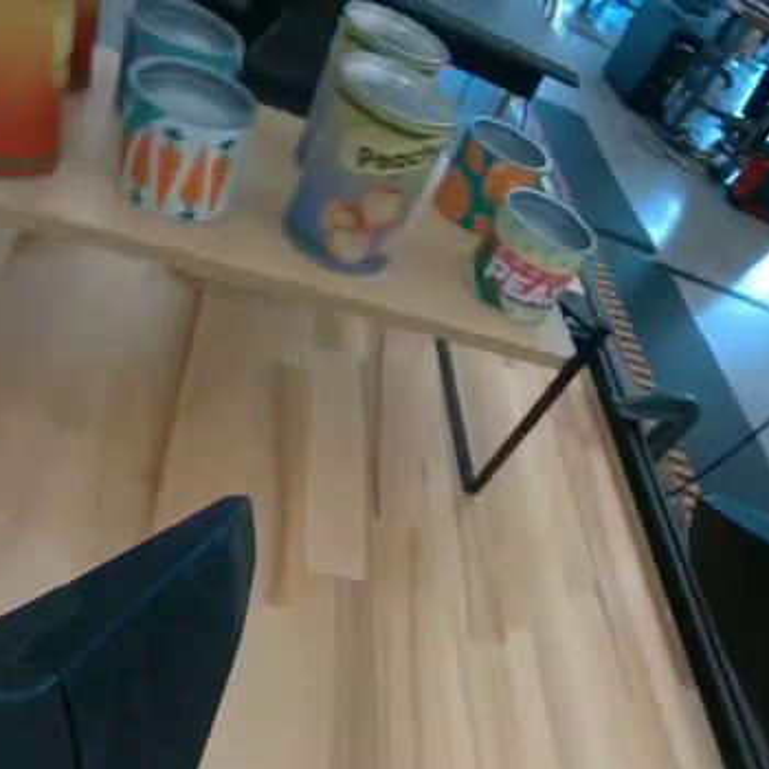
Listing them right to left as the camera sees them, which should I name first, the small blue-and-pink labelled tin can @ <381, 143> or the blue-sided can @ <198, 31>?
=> The small blue-and-pink labelled tin can
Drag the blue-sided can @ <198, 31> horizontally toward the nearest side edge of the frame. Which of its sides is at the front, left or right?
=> Left
